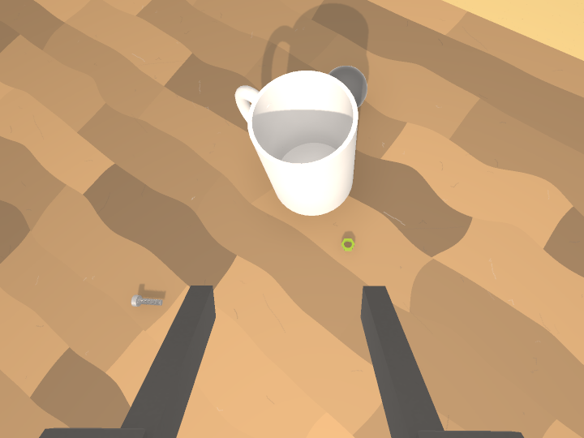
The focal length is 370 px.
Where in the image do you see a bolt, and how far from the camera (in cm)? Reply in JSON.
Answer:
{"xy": [140, 301], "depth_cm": 30.9}

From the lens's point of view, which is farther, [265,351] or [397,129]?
[397,129]

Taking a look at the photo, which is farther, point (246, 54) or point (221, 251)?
point (246, 54)

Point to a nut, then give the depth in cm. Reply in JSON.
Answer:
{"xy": [347, 240], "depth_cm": 30.4}

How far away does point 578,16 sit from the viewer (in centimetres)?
109.2

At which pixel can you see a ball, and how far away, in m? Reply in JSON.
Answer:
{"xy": [352, 81], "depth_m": 0.309}

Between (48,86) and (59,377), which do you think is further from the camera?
(48,86)

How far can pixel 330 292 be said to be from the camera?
0.298 m

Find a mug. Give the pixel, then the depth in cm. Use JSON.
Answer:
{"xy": [302, 135], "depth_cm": 32.0}

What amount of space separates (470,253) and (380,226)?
73 millimetres

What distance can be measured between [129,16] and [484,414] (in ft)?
1.667

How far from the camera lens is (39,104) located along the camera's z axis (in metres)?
0.393

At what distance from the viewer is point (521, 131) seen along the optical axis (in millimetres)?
317

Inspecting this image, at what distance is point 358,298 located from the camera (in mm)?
294

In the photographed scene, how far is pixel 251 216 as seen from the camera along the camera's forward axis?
1.069 feet

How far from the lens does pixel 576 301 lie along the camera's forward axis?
274 millimetres

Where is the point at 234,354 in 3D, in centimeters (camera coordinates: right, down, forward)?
(-4.5, 10.7, 29.3)

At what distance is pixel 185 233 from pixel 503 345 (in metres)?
0.269

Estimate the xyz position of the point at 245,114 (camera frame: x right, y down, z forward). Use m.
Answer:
(-0.038, -0.085, 0.302)

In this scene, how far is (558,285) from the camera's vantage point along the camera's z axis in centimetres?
27.9

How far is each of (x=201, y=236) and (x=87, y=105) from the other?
7.78 inches
